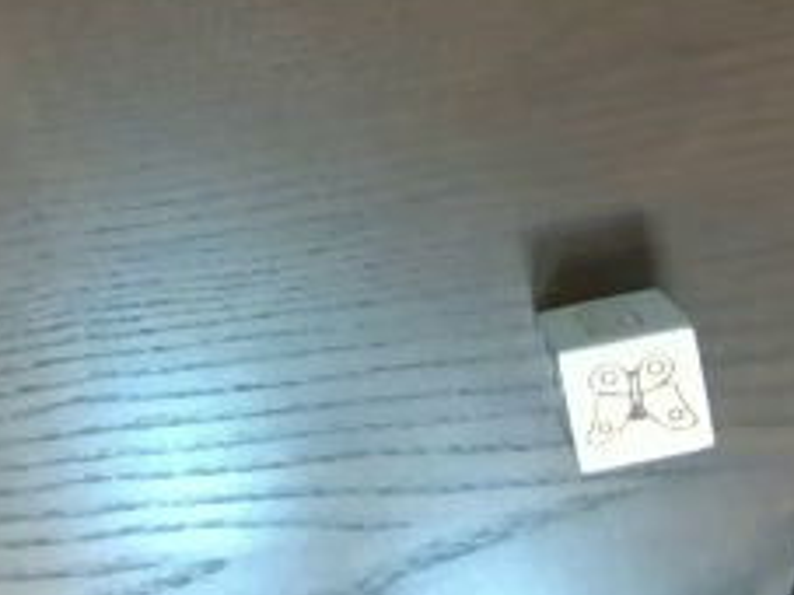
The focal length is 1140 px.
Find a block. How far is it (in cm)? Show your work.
Pixel: (620, 337)
Edges: (609, 300), (649, 459)
Span in pixels = √((649 − 609)² + (459 − 300)²) = 164 px
Physical span ≈ 3.6 cm
Depth = focal length × physical span ÷ span in pixels = 1140 × 3.6 ÷ 164 = 25.0 cm
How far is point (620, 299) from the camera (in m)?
0.273
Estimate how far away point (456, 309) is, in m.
0.281
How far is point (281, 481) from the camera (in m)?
0.291
